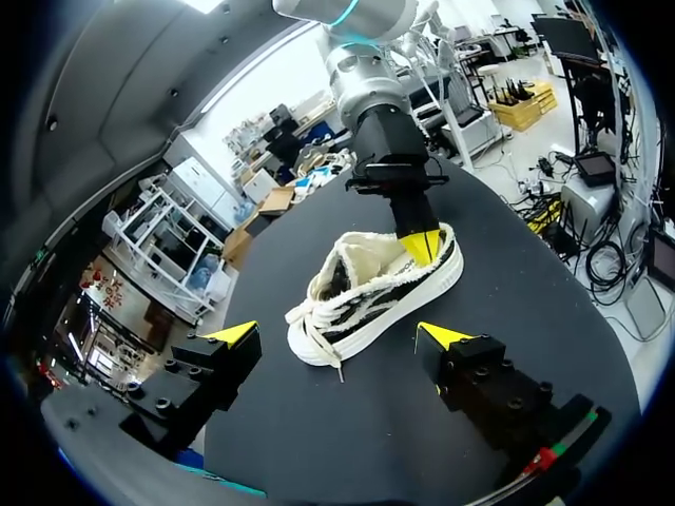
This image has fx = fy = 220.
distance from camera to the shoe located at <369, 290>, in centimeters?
21.2

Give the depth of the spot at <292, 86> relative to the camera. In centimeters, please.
362.5

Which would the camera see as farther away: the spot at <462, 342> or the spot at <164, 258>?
spot at <164, 258>

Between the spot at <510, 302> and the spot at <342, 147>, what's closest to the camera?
spot at <510, 302>

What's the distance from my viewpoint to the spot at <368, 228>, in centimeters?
42.0

